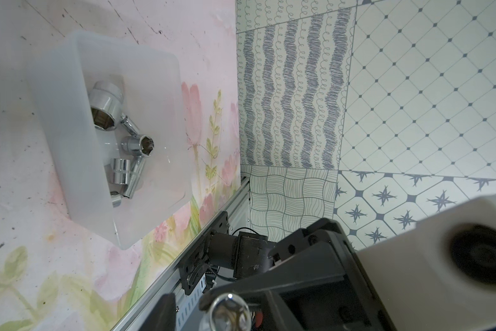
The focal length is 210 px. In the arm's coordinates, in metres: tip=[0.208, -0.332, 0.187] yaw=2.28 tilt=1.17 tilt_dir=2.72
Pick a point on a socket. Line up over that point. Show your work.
Socket: at (225, 320)
Spot straight below the gripper: (219, 304)
Gap right in the image ≈ -0.003 m
Gap up in the image ≈ -0.004 m
Image right, in the arm's axes = (cos(yaw), sin(yaw)) = (cos(2.28), sin(2.28)) = (-0.651, 0.759)
Image up, in the arm's axes = (-sin(yaw), cos(yaw)) = (-0.759, -0.651)
Move = gap right * image right + gap up * image up = -0.003 * (-0.651, 0.759) + (-0.004) * (-0.759, -0.651) = (0.005, 0.000) m
Target = tip + move = (0.208, -0.332) + (0.005, 0.000) = (0.213, -0.332) m
Distance to move = sqrt(0.005^2 + 0.000^2) = 0.005 m
Lined up to begin with (within 0.02 m)? 0.005 < 0.02, so yes
